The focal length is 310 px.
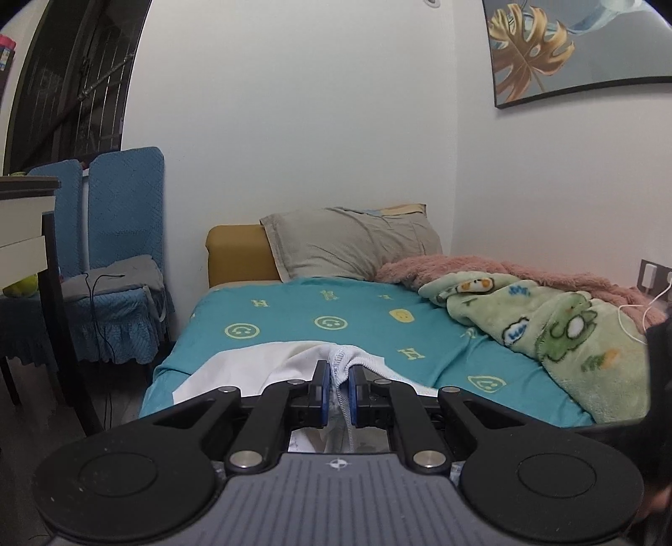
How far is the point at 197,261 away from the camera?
3.843ft

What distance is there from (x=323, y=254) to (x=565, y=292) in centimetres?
74.4

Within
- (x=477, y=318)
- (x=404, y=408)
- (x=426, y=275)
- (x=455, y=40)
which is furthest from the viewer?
(x=455, y=40)

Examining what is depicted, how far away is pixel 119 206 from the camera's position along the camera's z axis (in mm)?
987

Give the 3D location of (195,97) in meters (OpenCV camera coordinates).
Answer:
(-0.585, -0.798, 0.989)

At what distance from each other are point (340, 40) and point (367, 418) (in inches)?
59.16

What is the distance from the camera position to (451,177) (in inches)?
53.30

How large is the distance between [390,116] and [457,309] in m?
0.940

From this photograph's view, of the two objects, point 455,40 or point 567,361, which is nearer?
point 567,361

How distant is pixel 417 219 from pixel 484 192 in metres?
0.333

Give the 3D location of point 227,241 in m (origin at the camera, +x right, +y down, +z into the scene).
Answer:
(-0.406, -0.188, 1.066)

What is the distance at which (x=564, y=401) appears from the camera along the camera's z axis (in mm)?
415

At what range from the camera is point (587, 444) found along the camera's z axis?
0.053 metres

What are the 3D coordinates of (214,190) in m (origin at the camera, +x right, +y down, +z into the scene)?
(-0.494, -0.409, 1.117)

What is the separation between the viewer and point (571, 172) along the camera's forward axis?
2.436 feet

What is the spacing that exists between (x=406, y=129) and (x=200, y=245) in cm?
101.2

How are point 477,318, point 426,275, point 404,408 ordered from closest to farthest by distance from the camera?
point 404,408
point 477,318
point 426,275

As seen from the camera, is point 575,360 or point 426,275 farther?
point 426,275

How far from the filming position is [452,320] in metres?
0.779

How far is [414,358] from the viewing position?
564 millimetres

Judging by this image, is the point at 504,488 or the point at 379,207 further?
the point at 379,207

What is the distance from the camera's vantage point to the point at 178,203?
1100 mm

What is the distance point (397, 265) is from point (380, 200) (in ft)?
1.255
